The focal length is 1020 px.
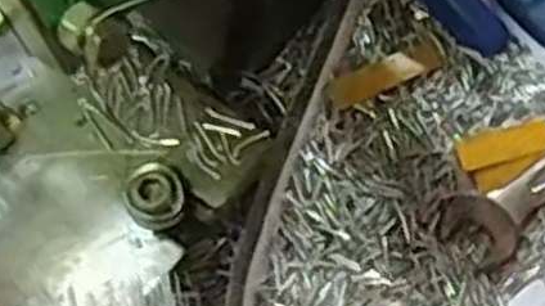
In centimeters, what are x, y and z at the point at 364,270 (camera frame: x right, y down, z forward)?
(3.8, 4.8, 42.0)

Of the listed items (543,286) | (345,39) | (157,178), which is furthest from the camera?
(345,39)

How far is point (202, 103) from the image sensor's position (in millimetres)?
396

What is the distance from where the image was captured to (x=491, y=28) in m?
0.445

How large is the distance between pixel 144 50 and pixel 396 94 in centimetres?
11.3

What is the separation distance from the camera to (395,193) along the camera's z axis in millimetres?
428

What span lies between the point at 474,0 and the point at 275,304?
156mm

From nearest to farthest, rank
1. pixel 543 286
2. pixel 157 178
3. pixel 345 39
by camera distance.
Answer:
pixel 157 178 < pixel 543 286 < pixel 345 39

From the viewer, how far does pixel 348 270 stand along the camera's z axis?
1.380 feet

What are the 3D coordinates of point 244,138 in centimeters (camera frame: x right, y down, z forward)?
(-1.0, -0.6, 38.5)

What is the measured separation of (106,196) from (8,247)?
3.9cm

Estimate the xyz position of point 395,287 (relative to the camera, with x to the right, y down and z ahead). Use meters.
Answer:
(0.050, 0.055, 0.418)

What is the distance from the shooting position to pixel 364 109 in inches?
17.47

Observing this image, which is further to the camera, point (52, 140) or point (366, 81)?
point (366, 81)

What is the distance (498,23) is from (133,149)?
171 millimetres

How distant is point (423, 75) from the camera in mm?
450

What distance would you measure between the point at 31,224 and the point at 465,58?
0.199 metres

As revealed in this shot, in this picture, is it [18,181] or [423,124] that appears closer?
[18,181]

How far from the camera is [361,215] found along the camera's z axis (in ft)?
1.397

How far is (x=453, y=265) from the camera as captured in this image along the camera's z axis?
1.377ft

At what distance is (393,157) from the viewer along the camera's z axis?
0.435 m

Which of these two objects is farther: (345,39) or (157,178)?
(345,39)

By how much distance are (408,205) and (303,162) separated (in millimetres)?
48
